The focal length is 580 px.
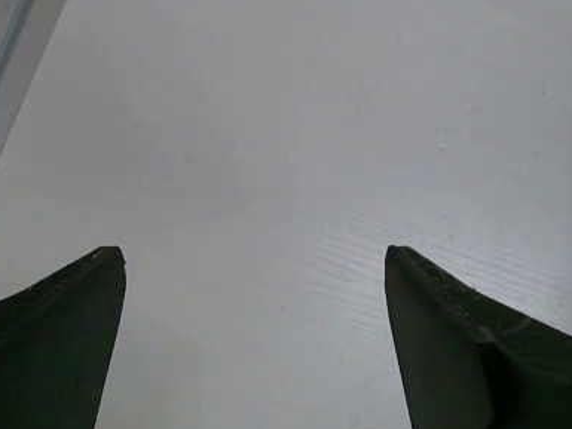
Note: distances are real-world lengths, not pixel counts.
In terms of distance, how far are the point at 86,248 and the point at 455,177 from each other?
220mm

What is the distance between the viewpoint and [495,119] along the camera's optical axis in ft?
1.202

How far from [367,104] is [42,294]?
281 mm

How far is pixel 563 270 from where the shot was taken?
13.87 inches

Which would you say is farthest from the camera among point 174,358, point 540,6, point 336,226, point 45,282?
point 540,6

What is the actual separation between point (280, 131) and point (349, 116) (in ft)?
0.145

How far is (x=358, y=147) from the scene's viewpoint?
1.152ft

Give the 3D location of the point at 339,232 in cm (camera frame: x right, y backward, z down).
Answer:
(3.1, -33.9, 1.0)

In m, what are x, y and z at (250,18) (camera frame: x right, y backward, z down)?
(-0.022, -0.359, -0.123)

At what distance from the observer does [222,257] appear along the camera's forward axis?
32.8cm

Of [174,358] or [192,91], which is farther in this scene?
[192,91]

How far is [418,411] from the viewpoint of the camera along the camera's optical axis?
0.380 ft

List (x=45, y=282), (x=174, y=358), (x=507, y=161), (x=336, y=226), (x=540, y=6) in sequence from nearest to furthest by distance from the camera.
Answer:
(x=45, y=282) → (x=174, y=358) → (x=336, y=226) → (x=507, y=161) → (x=540, y=6)

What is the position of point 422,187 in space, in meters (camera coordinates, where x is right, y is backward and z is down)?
(0.082, -0.351, -0.016)

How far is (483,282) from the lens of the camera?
1.129 ft

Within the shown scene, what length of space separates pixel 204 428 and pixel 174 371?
33mm

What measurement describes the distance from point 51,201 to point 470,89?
26.3 centimetres

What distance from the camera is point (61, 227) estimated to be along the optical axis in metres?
0.320

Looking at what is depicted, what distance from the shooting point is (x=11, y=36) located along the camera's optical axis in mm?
352

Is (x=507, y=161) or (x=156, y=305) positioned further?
(x=507, y=161)

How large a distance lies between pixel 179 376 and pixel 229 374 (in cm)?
2.7

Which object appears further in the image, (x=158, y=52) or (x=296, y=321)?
(x=158, y=52)

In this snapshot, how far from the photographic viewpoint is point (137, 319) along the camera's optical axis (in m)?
0.316
